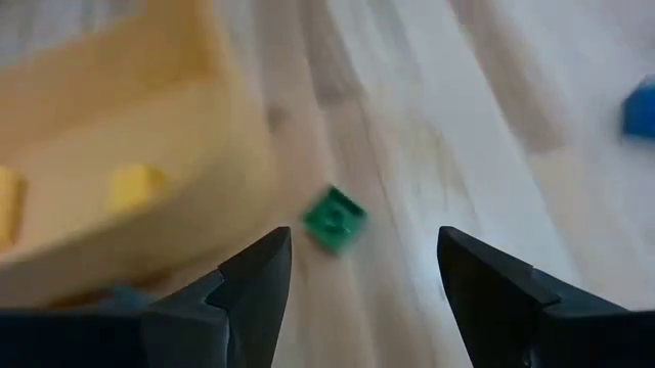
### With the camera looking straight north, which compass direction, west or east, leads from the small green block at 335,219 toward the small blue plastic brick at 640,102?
East.

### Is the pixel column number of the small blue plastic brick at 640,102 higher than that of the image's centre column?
Yes.

